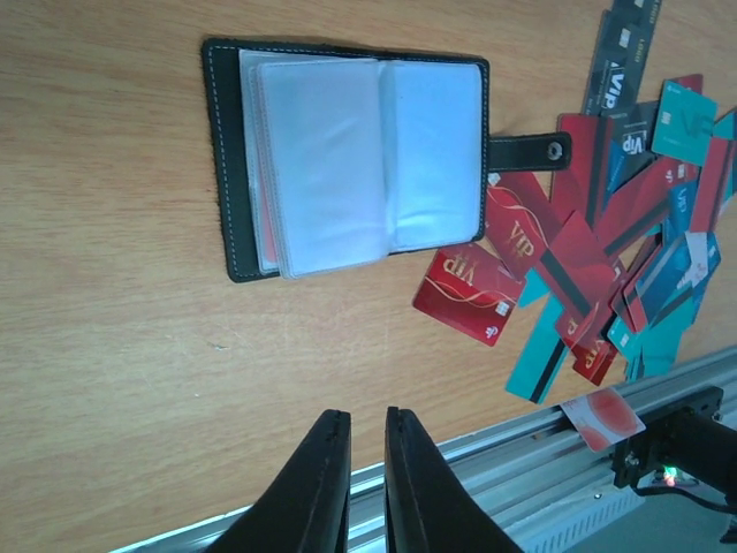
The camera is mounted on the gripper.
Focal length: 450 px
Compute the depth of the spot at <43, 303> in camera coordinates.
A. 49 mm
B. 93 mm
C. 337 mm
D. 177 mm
D. 177 mm
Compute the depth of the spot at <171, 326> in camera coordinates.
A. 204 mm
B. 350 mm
A. 204 mm
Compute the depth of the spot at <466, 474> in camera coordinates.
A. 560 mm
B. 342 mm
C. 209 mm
B. 342 mm
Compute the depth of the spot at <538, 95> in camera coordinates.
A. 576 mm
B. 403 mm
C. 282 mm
C. 282 mm
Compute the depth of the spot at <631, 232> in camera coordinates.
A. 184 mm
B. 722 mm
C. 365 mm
C. 365 mm
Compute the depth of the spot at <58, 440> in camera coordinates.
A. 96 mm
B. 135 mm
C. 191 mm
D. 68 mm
C. 191 mm
